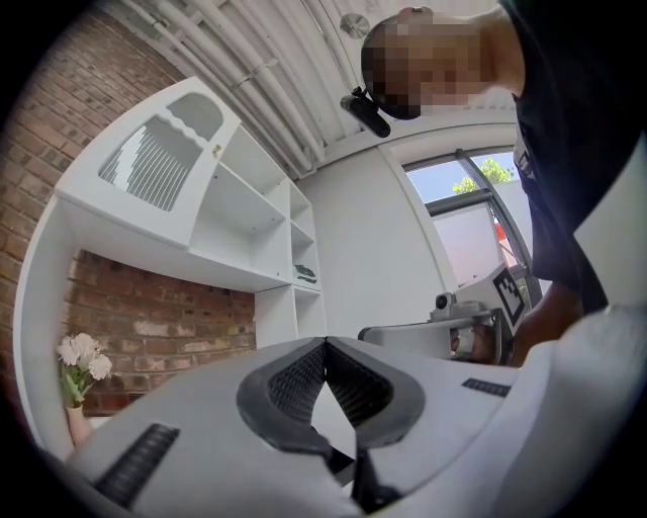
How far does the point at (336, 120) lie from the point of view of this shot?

Approx. 141.9 cm

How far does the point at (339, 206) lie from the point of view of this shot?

Approx. 147.8 cm

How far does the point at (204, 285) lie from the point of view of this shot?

Approx. 55.4 cm

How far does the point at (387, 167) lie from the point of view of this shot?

Approx. 140.6 cm

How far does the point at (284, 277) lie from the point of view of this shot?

Approx. 60.0 cm

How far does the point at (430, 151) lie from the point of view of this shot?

Approx. 148.3 cm

